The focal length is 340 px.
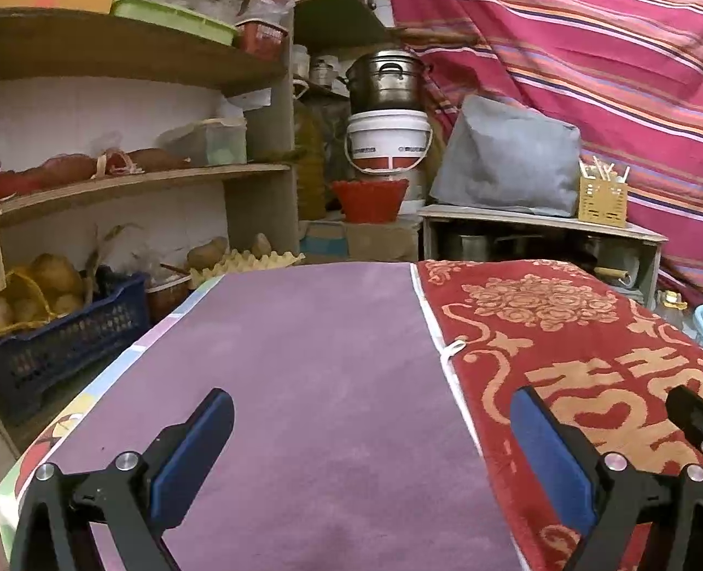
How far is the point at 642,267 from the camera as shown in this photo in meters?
0.729

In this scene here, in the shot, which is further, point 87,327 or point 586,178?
point 586,178

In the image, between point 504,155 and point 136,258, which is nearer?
point 136,258

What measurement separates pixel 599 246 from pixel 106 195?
4.375ft

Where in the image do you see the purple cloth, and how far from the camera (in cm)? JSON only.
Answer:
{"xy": [304, 386], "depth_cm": 27.5}

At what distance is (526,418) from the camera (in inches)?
3.69

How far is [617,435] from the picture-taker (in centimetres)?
16.8

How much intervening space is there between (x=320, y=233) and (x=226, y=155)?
1.137ft

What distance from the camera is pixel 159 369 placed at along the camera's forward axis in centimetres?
30.3

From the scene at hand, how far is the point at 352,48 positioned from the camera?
1.185m

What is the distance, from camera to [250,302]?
47.4 centimetres

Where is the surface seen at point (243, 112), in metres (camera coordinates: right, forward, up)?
(-0.325, 0.879, 0.514)

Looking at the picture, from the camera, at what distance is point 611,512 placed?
4.2 centimetres

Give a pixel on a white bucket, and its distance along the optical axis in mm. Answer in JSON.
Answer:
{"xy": [389, 140], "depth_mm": 1046}

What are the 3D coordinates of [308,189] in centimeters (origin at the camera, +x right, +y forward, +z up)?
(-14.0, 106.1, 31.1)

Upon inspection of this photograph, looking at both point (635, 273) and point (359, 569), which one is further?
point (635, 273)

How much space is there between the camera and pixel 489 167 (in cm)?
92.1

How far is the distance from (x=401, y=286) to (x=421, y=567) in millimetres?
406

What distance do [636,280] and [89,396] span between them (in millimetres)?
1247
